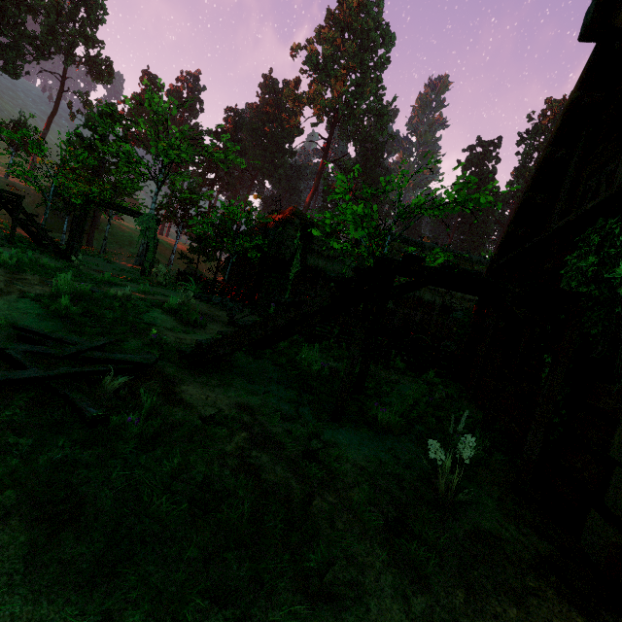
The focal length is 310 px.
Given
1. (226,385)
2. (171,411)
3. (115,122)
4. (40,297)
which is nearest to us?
(171,411)

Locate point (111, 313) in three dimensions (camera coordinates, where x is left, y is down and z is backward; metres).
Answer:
(4.09, 0.05, -6.38)

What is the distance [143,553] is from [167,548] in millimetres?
134

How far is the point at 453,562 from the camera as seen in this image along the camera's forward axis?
2.34 metres

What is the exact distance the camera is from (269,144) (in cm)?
6119

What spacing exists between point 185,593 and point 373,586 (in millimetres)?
1152

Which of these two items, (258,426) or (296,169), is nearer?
(258,426)

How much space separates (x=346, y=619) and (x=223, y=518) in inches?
37.6

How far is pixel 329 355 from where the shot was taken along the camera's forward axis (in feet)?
28.1

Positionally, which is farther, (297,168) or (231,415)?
(297,168)

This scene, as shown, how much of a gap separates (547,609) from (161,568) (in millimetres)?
2492

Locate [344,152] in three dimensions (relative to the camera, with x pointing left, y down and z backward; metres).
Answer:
(-7.90, -37.43, -73.25)

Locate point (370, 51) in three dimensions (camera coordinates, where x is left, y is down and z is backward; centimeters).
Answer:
(-1001, -4355, -5209)

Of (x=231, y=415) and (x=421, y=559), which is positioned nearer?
(x=421, y=559)

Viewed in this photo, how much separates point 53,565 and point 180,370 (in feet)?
8.92

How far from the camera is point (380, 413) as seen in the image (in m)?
4.20

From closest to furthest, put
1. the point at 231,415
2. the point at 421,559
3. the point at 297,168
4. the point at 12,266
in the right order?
the point at 421,559, the point at 231,415, the point at 12,266, the point at 297,168

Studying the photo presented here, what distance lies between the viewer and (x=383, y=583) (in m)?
2.03

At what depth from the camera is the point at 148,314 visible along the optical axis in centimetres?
706

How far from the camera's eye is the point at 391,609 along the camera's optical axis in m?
1.91

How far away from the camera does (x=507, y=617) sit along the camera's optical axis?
2012mm

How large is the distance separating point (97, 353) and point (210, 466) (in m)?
2.37

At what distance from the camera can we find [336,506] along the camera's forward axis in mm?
2521
